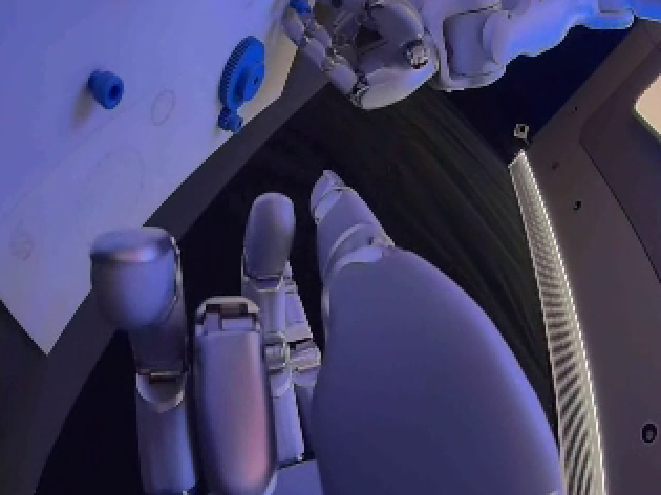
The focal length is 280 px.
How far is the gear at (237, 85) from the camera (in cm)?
23.3
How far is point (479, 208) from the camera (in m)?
1.715
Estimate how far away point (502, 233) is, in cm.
192.1
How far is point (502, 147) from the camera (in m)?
2.729
